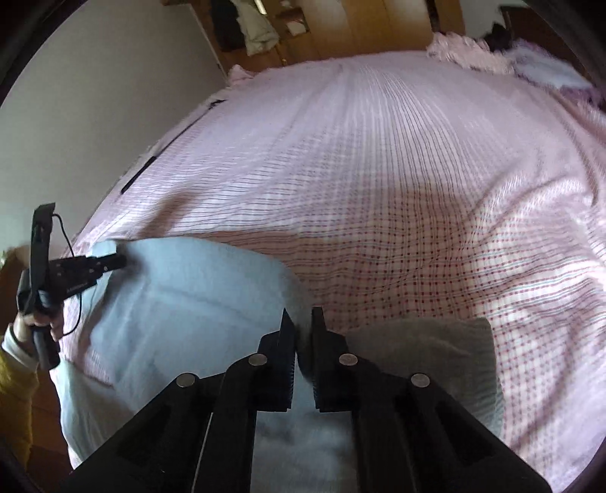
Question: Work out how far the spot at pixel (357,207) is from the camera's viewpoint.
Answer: ~0.212m

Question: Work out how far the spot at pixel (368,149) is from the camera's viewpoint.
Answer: ~0.263m

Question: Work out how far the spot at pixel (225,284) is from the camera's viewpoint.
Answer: ~0.185m

